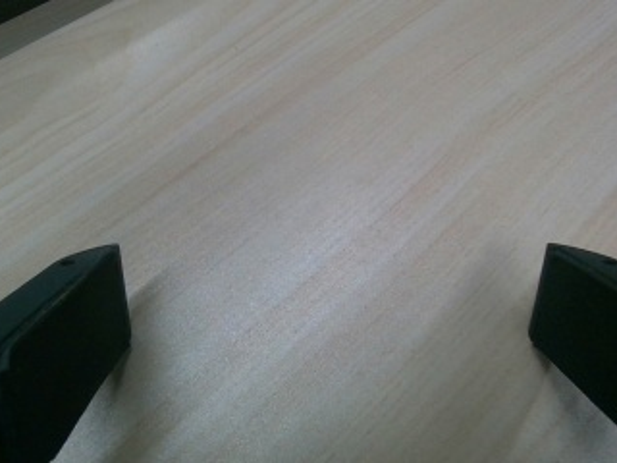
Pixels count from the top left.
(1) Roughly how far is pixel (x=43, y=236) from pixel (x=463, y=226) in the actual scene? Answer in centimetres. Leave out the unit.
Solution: 12.2
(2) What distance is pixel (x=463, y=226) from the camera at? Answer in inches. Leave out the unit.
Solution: 4.9
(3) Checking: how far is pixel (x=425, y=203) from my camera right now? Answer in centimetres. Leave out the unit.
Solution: 12.8
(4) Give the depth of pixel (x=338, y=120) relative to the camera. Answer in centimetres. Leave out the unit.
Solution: 14.2
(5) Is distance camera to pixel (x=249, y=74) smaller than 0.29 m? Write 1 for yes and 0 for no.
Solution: 1
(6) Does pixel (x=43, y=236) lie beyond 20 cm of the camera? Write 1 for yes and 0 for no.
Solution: 0
